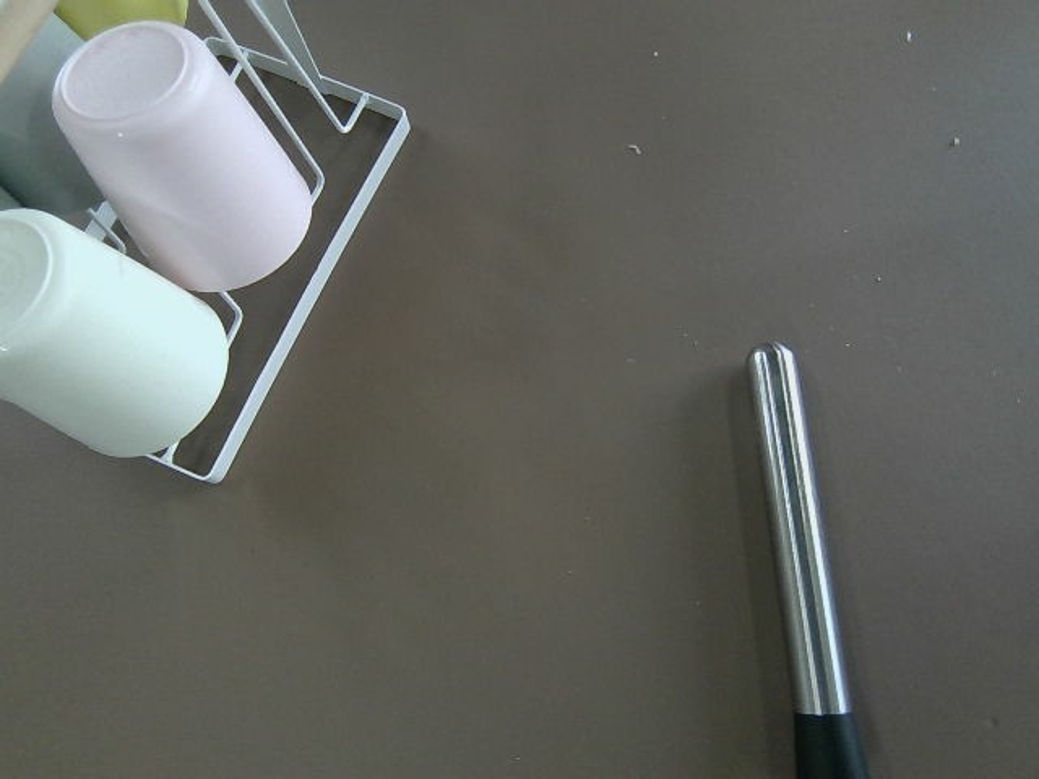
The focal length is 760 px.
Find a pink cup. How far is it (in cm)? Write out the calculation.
Location: (189, 166)
Endpoints: (113, 202), (251, 108)
Span in pixels = √((251 − 113)² + (202 − 108)²) = 167 px
Physical span ≈ 6.1 cm
Distance = focal length × physical span ÷ span in pixels = 760 × 6.1 ÷ 167 = 27.8 cm
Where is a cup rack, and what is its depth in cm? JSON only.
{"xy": [221, 438], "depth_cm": 39.0}
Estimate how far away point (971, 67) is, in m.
0.430
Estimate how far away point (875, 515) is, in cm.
36.9
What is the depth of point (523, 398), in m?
0.391
